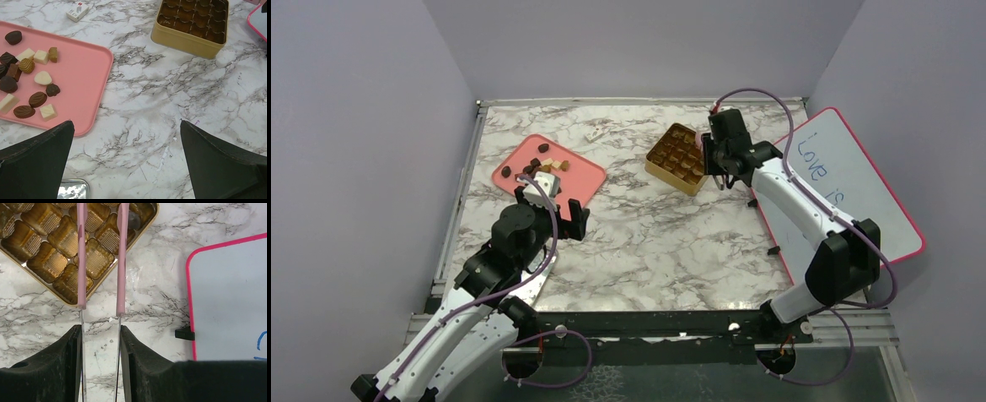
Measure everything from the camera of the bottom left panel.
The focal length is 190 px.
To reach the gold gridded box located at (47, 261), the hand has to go left.
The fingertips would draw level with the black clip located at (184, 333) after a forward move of 71 millimetres.
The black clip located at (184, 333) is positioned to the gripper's right.
